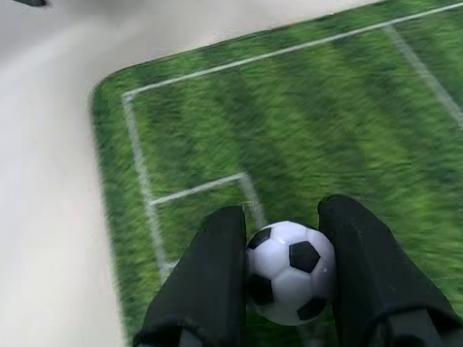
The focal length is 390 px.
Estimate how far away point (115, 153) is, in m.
0.136
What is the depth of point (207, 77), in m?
0.150
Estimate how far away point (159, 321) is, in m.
0.060
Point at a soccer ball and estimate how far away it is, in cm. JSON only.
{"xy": [290, 271], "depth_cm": 7.8}
